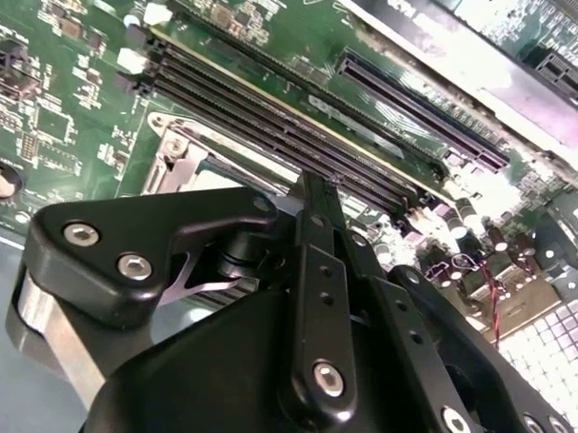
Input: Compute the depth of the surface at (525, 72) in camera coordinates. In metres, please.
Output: about 0.090 m
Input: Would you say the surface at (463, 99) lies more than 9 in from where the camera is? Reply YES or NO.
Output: NO
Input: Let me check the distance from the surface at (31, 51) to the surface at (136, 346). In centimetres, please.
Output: about 15.7 cm
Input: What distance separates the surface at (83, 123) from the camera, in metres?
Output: about 0.180 m
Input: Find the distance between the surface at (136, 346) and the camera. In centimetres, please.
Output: about 6.9 cm
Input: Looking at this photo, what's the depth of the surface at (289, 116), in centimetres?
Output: about 17.0 cm
